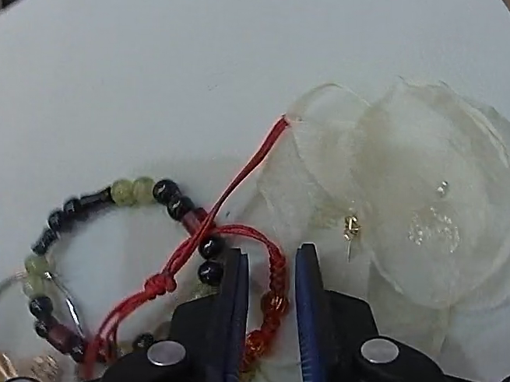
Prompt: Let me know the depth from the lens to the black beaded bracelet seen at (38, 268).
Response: Approximately 0.143 meters

